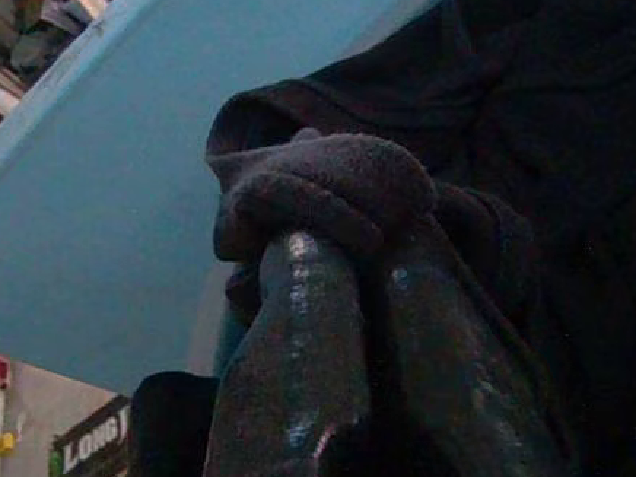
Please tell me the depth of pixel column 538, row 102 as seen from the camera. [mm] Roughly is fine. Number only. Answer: 189
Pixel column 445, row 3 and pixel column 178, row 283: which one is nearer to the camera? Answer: pixel column 445, row 3
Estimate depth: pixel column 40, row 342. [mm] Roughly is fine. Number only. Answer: 253
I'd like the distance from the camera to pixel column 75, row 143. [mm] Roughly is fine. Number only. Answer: 233
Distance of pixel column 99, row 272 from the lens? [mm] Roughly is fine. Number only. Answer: 253
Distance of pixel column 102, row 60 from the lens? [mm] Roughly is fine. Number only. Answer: 228
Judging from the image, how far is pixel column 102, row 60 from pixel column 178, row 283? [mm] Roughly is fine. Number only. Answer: 101
